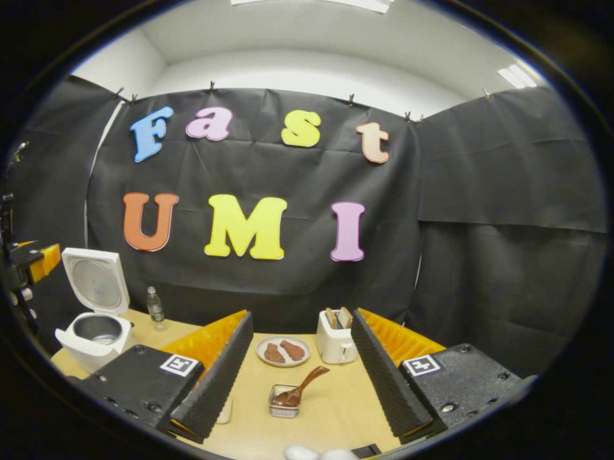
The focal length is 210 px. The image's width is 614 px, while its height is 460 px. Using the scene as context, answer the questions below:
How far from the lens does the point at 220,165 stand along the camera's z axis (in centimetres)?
85.4

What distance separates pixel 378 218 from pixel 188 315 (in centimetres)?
109.9

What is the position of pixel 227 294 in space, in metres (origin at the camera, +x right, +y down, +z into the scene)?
(-0.357, 0.330, 0.838)

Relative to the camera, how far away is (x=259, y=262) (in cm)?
89.3

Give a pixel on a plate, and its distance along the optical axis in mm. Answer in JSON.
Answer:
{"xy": [283, 351], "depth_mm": 638}

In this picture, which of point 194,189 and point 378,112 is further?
point 378,112

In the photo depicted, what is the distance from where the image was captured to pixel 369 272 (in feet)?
3.29

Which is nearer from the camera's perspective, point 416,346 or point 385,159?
point 416,346

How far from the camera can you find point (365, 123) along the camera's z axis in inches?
42.43

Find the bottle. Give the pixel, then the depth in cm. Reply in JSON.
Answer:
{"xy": [155, 308], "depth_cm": 57.5}

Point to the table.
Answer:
(338,408)

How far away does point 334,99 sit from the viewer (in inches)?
40.78

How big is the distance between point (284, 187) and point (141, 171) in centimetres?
70.3

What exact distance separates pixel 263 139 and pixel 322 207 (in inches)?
19.29

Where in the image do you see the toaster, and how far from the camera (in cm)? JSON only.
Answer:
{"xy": [336, 342], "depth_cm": 55.8}

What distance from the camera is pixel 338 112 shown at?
3.411ft

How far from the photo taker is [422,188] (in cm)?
109.5

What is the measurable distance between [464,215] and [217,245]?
3.844ft

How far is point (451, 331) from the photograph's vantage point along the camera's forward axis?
0.69 m

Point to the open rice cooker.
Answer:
(93, 332)

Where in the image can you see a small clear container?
(284, 403)

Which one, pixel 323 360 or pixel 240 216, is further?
pixel 240 216

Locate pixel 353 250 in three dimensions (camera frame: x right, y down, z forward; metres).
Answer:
(0.226, 0.111, 0.984)
